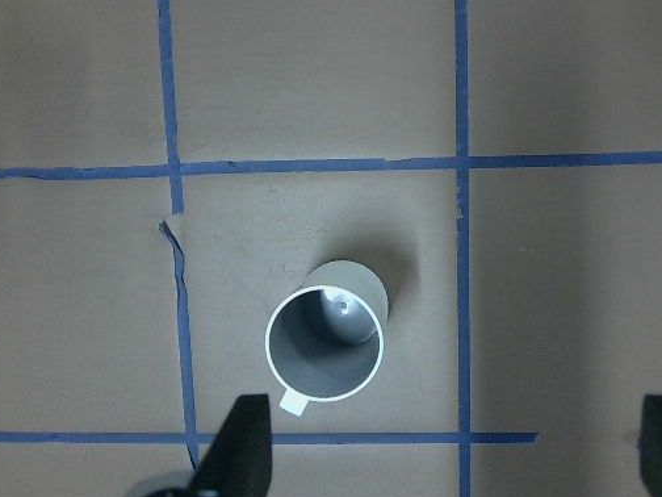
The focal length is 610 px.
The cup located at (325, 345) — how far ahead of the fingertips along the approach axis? 13.3 in
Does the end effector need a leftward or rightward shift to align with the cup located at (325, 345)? left
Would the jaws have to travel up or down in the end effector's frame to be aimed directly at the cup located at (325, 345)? down
